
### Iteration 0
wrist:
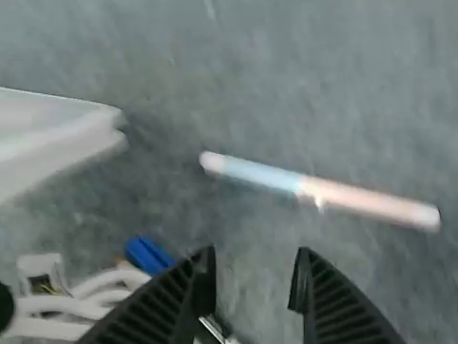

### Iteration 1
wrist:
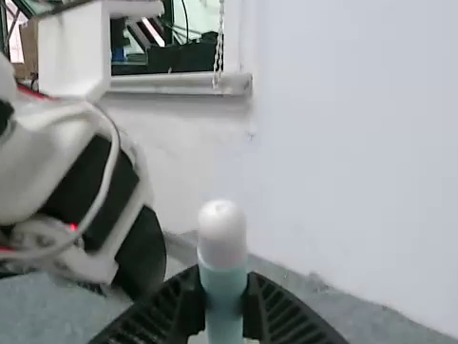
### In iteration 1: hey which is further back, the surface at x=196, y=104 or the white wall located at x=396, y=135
The surface at x=196, y=104

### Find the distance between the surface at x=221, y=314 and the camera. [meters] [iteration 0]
Approx. 0.238 m


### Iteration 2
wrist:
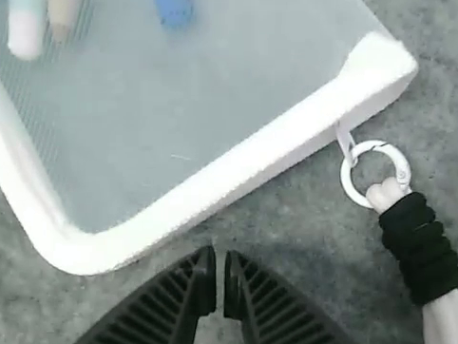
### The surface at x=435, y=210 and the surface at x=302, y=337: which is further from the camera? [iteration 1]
The surface at x=435, y=210

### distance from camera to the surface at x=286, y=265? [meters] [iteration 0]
Approx. 0.244 m

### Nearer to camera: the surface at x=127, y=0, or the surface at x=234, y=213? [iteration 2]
The surface at x=234, y=213

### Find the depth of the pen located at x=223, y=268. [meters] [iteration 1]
Approx. 0.109 m

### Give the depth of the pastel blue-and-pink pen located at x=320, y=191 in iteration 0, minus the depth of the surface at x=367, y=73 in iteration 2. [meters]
0.124 m

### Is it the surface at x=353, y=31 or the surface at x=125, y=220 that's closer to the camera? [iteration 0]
The surface at x=125, y=220

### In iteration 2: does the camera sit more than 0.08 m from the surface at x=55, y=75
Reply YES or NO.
YES

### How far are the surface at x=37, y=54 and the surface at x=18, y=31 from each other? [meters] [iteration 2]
Approx. 0.012 m

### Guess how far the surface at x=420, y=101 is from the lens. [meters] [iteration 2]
Approx. 0.148 m

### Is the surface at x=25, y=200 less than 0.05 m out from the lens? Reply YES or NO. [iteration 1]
NO

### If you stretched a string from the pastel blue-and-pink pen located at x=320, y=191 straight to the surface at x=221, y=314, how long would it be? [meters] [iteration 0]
Approx. 0.094 m

